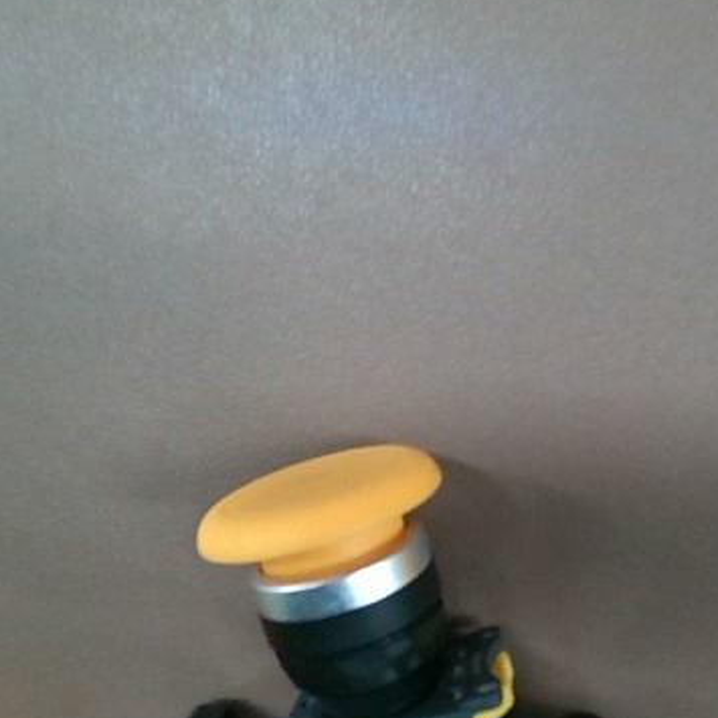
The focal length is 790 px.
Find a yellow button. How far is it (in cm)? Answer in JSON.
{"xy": [326, 516], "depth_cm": 11.4}
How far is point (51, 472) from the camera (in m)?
0.146
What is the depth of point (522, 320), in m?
0.135
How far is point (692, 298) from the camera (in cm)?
13.2
